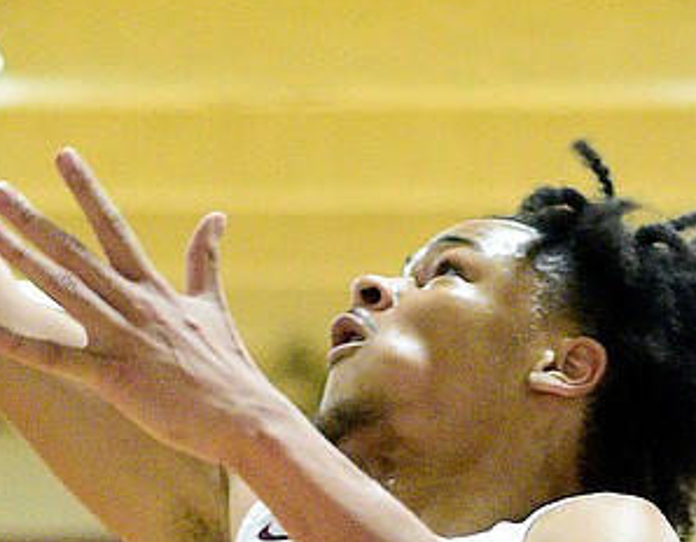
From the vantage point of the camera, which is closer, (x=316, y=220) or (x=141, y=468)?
(x=141, y=468)

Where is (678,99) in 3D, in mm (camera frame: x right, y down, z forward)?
(960, -499, 13210)

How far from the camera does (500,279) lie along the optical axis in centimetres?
500

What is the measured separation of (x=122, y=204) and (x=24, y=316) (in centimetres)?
1077

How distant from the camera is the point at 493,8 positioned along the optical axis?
41.6 ft

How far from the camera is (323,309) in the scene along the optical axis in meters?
18.2

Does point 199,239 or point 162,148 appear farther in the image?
point 162,148

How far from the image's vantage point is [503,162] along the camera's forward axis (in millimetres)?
14634

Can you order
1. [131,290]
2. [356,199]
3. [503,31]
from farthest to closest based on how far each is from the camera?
[356,199] → [503,31] → [131,290]

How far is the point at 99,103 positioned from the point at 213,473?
28.2ft

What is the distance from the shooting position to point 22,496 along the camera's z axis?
62.6 feet

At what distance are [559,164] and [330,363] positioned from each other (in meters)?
9.91

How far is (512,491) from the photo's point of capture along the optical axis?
480 cm

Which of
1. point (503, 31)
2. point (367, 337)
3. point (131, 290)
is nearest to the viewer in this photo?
point (131, 290)

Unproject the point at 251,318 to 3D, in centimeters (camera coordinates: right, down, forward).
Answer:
(-39, 19, 1850)

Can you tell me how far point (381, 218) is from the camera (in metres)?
16.5

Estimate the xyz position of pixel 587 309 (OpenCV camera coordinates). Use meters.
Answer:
(0.27, 0.04, 5.10)

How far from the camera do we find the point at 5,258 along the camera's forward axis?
3659 mm

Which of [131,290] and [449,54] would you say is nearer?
[131,290]

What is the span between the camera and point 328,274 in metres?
17.0

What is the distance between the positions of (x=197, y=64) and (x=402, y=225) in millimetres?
3678

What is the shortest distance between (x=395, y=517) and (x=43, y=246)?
1.14 ft

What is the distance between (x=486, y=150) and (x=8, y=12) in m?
2.23
